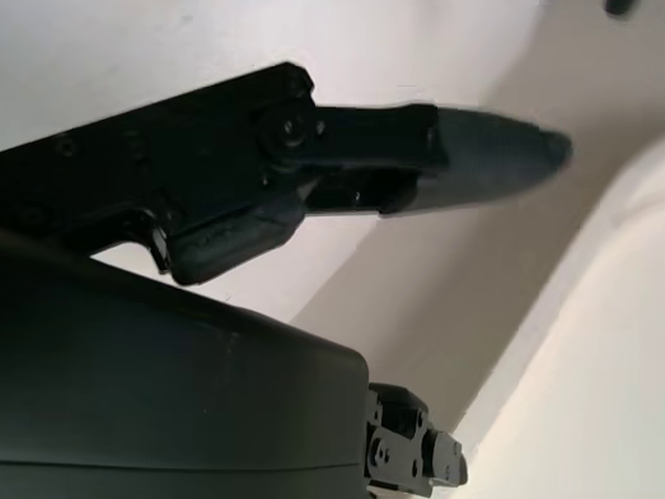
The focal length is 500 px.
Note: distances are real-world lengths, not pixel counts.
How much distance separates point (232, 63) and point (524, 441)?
0.75 metres

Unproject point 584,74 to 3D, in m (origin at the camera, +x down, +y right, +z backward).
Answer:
(-0.369, 0.531, -1.041)

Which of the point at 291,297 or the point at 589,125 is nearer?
the point at 291,297

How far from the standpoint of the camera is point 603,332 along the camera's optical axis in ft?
2.86

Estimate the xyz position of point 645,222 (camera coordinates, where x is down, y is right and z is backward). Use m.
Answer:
(-0.052, 0.596, -0.952)

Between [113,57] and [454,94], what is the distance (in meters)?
0.57

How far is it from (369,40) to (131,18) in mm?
252

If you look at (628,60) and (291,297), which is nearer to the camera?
(291,297)

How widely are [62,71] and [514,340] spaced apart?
2.094 feet

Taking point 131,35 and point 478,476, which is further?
point 478,476

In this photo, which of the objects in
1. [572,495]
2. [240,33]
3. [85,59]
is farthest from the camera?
[572,495]

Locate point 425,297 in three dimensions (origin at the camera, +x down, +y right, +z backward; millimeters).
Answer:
(84, 165, -898)

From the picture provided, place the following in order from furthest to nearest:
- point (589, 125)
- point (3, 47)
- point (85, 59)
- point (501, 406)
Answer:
point (589, 125)
point (501, 406)
point (85, 59)
point (3, 47)

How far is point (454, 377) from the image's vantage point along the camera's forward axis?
844mm

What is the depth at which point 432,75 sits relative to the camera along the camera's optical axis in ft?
2.04

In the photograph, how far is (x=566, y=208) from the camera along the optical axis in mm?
950

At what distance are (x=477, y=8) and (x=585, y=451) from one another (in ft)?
2.22

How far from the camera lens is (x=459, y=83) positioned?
2.362 feet

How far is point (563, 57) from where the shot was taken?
41.49 inches

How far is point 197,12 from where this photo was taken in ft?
0.92

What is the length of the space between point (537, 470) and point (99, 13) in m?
0.84

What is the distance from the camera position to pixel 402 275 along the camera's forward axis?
90.6 centimetres

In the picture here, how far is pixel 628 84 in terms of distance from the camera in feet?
3.39
